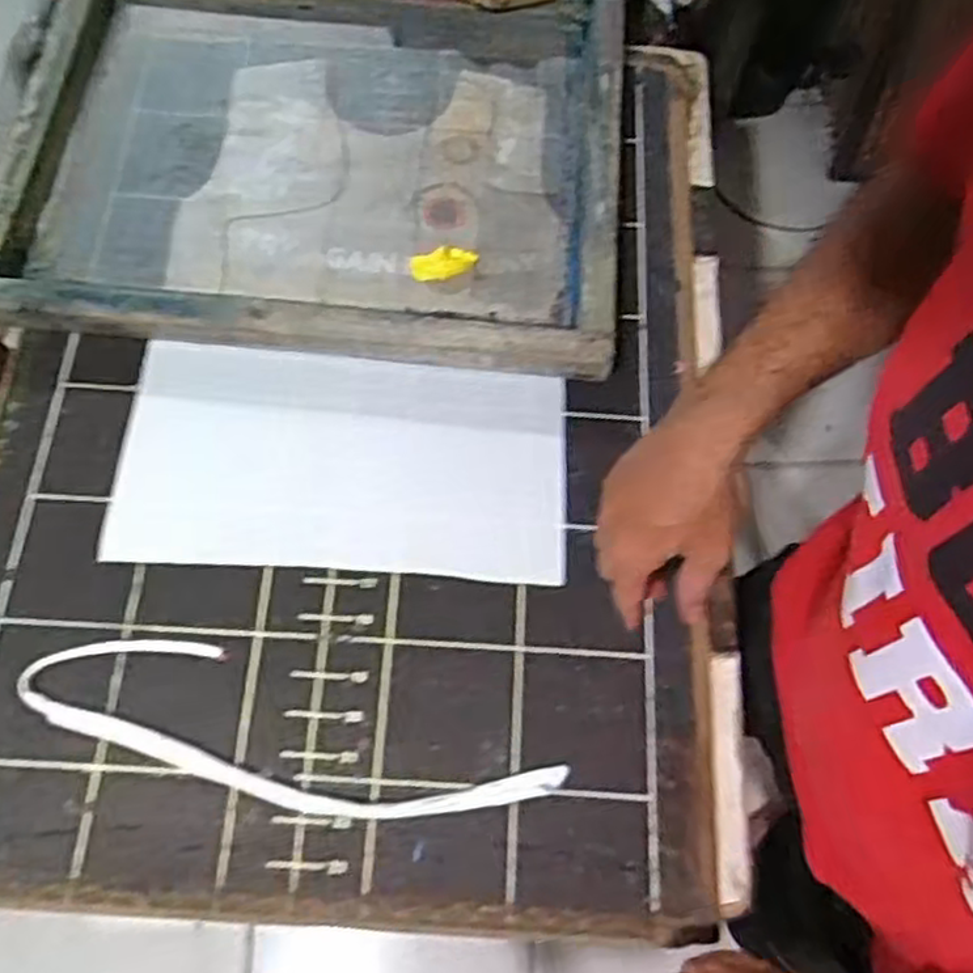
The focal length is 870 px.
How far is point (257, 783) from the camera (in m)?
0.633
